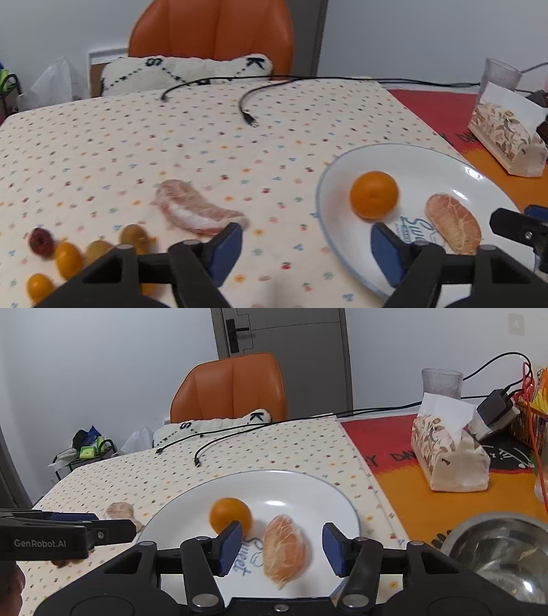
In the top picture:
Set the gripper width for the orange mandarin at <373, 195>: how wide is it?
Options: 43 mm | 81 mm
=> 43 mm
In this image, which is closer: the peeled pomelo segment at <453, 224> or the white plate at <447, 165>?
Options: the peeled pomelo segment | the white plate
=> the peeled pomelo segment
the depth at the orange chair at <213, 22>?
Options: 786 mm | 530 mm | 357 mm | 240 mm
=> 786 mm
